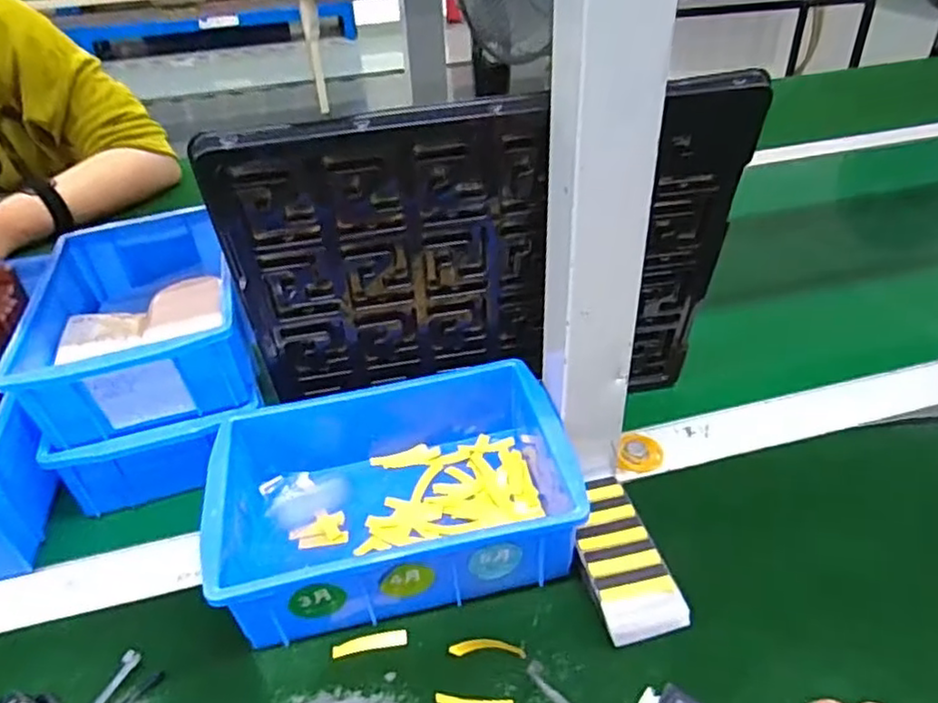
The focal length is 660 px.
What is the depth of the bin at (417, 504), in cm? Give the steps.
Opposite edges: (199, 546), (578, 457)
Real size ≈ 23.3 cm
Size in the image = √((578 − 199)² + (546 − 457)²) = 389 px
Depth = focal length × real size ÷ size in the image = 660 × 23.3 ÷ 389 = 39.5 cm
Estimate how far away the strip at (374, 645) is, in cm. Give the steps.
Opposite edges: (331, 651), (407, 636)
Real size ≈ 4.2 cm
Size in the image = √((407 − 331)² + (651 − 636)²) = 77 px
Depth = focal length × real size ÷ size in the image = 660 × 4.2 ÷ 77 = 36.0 cm
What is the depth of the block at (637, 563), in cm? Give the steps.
Opposite edges: (592, 482), (655, 637)
Real size ≈ 9.5 cm
Size in the image = √((655 − 592)² + (637 − 482)²) = 167 px
Depth = focal length × real size ÷ size in the image = 660 × 9.5 ÷ 167 = 37.5 cm
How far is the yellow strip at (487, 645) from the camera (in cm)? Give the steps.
Opposite edges: (447, 649), (525, 651)
Real size ≈ 4.1 cm
Size in the image = √((525 − 447)² + (651 − 649)²) = 78 px
Depth = focal length × real size ÷ size in the image = 660 × 4.1 ÷ 78 = 34.7 cm
